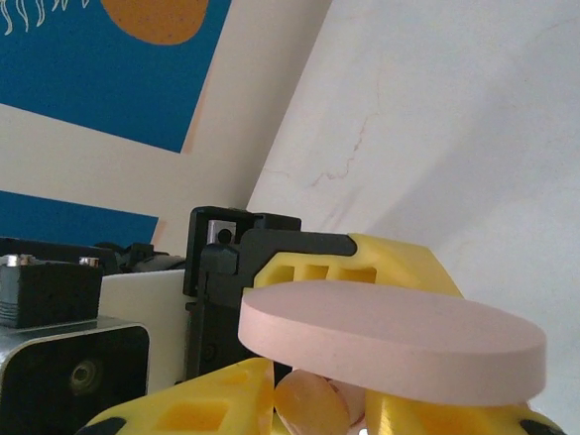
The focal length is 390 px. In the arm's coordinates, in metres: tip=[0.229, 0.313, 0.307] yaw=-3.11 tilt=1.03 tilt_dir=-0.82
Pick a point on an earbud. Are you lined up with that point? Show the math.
Earbud: pixel (308, 408)
Spot straight below the gripper: (320, 377)
Error right in the image ≈ -0.002 m
Error up in the image ≈ -0.008 m
Image right, in the arm's axes = (cos(yaw), sin(yaw)) = (cos(-3.11), sin(-3.11)) = (-1.000, -0.032)
Image up, in the arm's axes = (-sin(yaw), cos(yaw)) = (0.032, -1.000)
Move = error right × image right + error up × image up = -0.002 × (-1.000, -0.032) + (-0.008) × (0.032, -1.000) = (0.002, 0.008) m
Target = tip + move = (0.229, 0.313) + (0.002, 0.008) = (0.231, 0.321) m
Length of the move = √(0.002² + 0.008²) = 0.008 m
Lined up (within 0.02 m)? 0.008 < 0.02, so yes
